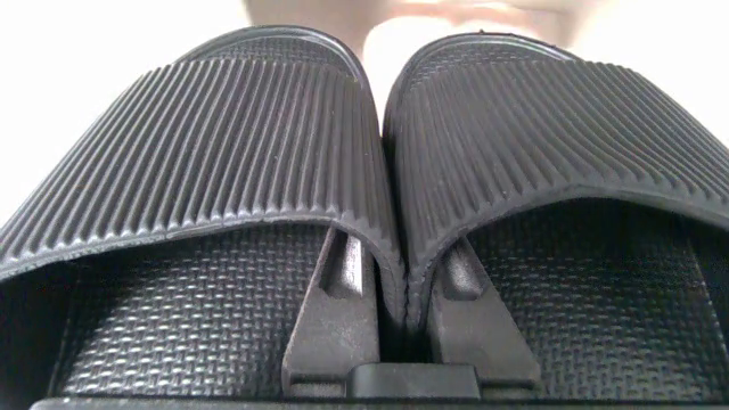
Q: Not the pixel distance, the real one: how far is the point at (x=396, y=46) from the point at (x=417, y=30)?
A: They're about 3.3 centimetres apart.
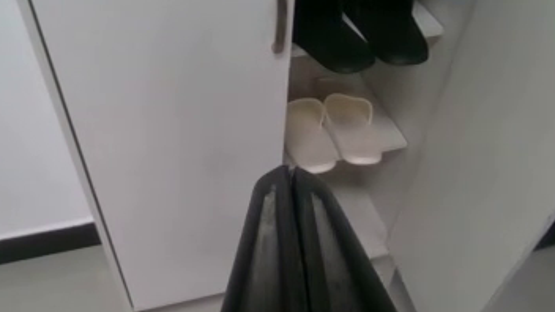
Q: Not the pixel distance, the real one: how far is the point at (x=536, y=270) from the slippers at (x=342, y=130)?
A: They're about 70.1 centimetres apart.
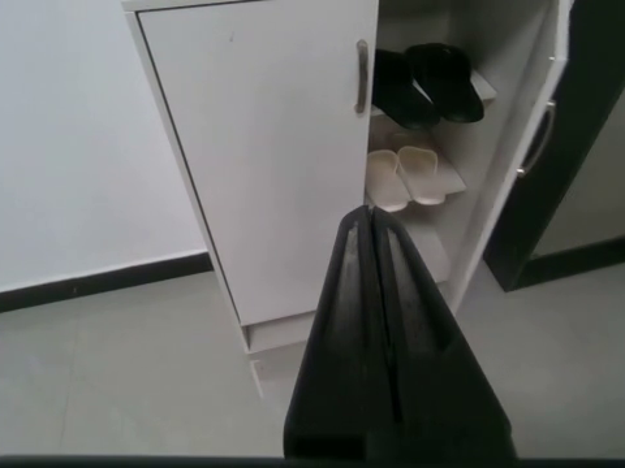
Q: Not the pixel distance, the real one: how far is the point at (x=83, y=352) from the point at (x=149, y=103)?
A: They're about 71.2 centimetres apart.
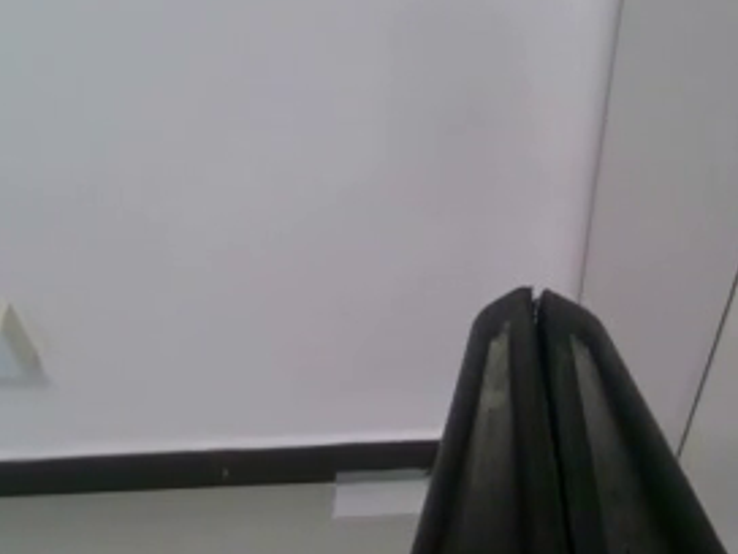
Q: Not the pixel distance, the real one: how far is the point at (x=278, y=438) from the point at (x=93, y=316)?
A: They're about 28.7 centimetres apart.
